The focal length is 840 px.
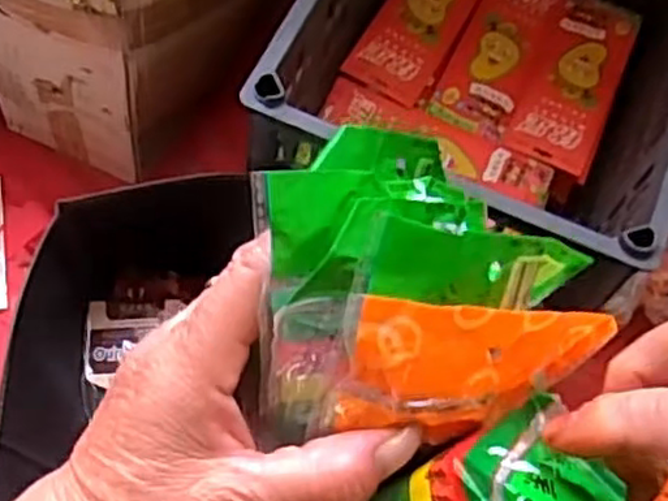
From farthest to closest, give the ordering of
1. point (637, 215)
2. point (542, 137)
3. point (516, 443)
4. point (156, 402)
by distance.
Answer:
point (542, 137), point (637, 215), point (516, 443), point (156, 402)

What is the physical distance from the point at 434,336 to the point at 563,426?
4.2 cm

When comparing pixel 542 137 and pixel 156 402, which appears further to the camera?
pixel 542 137

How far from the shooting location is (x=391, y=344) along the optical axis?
23.3 cm

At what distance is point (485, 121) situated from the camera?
3.064 feet

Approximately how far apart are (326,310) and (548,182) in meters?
0.72

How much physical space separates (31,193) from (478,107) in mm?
499

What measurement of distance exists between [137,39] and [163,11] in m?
0.04

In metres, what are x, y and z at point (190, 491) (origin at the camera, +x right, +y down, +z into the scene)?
(-0.039, 0.066, 0.228)

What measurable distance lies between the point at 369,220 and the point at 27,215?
0.74m

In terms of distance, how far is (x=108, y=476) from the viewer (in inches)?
9.12

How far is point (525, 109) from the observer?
944mm

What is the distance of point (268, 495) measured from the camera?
0.23 m

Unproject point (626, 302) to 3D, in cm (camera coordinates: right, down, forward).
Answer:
(29.5, 5.3, 87.9)

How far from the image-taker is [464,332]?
0.24 meters

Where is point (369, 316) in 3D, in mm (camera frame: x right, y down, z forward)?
(9, 18, 231)

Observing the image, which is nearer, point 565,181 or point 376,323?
point 376,323

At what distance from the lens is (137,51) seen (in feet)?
2.49

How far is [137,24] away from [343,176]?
1.792 feet

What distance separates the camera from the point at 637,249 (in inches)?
24.88

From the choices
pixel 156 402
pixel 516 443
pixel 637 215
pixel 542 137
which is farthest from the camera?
pixel 542 137

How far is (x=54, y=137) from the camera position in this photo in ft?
3.01
